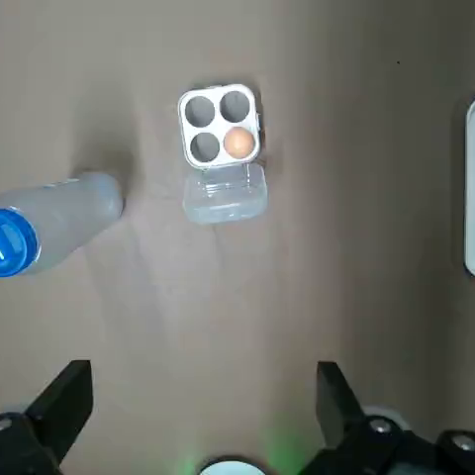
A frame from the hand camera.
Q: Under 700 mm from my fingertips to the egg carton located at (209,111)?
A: yes
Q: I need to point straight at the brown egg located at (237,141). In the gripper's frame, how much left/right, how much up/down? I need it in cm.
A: 1.6 cm right, 13.7 cm up
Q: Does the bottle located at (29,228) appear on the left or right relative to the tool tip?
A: left
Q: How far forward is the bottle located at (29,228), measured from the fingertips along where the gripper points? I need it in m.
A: 0.191 m
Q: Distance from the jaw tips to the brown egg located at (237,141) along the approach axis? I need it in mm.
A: 355 mm
